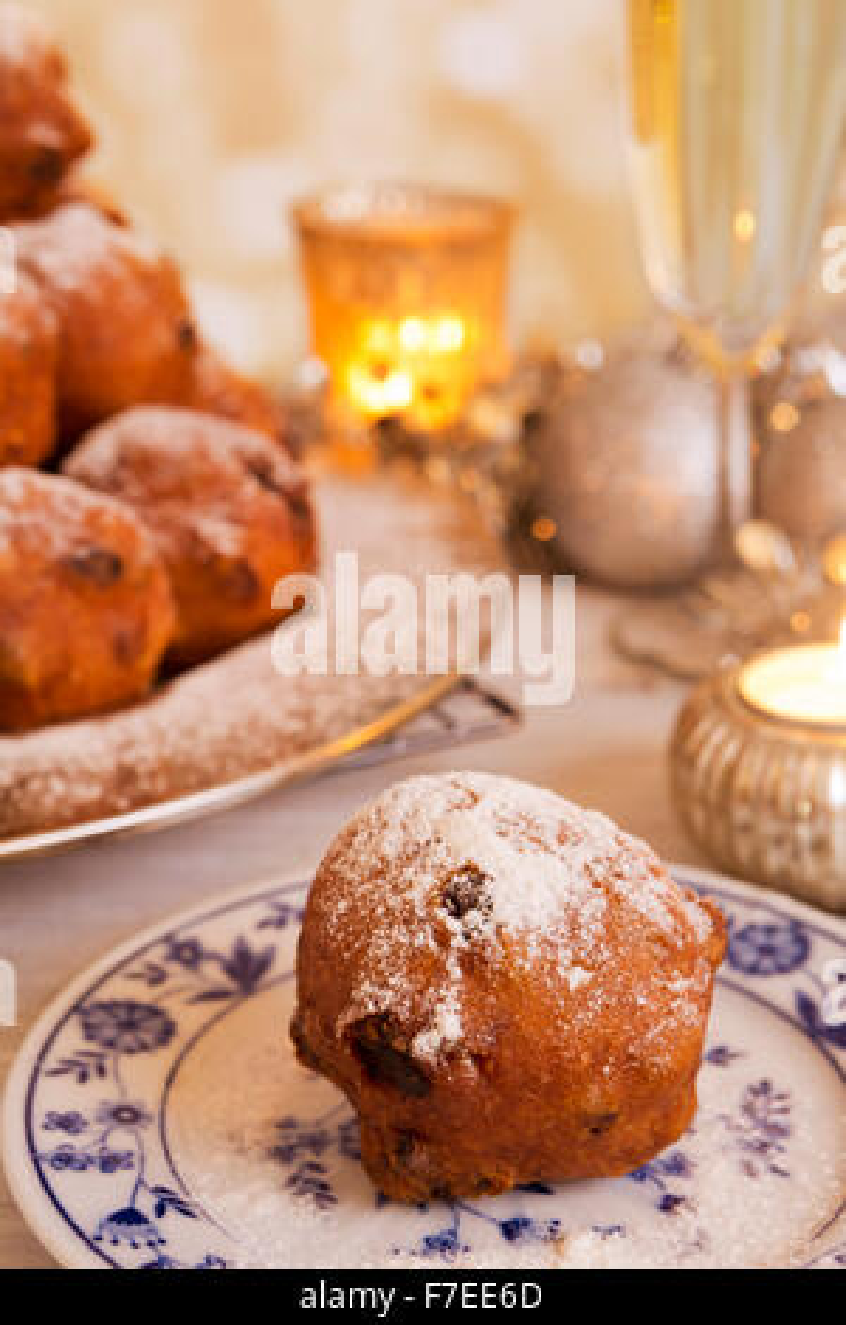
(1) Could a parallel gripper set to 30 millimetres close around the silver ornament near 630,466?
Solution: no
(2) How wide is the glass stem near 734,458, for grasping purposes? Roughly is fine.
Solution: About 8 millimetres, judging by the image.
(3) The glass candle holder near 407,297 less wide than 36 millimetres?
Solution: no
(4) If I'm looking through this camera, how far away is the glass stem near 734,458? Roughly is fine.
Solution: It's about 609 millimetres away.
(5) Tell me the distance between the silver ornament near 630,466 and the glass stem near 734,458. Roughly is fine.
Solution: Roughly 27 millimetres in a straight line.
